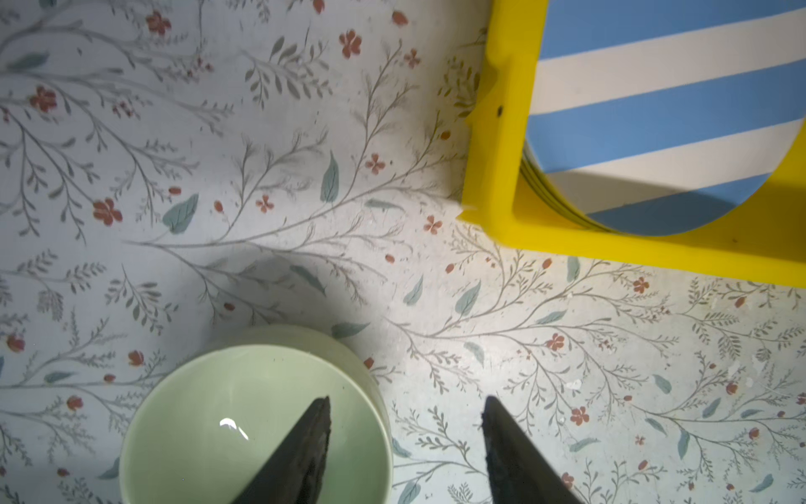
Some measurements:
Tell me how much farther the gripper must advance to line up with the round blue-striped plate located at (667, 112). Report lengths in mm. 139mm
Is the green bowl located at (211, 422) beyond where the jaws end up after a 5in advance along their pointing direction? No
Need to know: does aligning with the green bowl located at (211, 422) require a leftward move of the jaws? Yes
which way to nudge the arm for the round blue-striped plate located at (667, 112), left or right Right
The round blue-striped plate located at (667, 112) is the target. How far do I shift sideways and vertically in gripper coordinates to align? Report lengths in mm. Right 174mm and up 81mm
